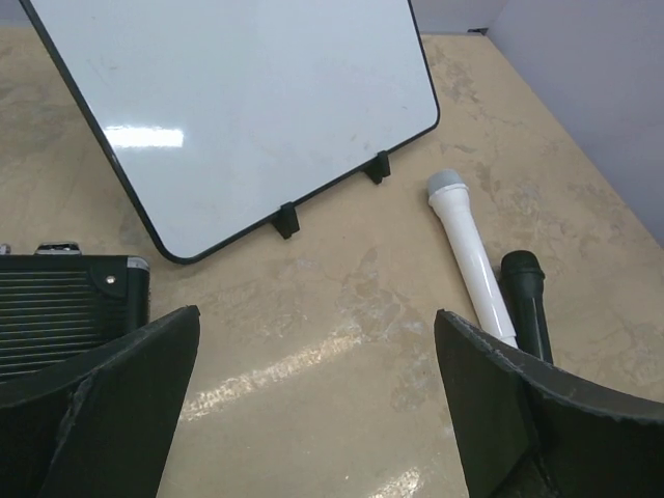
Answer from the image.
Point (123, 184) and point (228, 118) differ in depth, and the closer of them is point (123, 184).
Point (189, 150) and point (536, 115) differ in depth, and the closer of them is point (189, 150).
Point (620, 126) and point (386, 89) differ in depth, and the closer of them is point (386, 89).
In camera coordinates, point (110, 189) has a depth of 0.372 meters.
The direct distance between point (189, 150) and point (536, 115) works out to 0.659 meters.
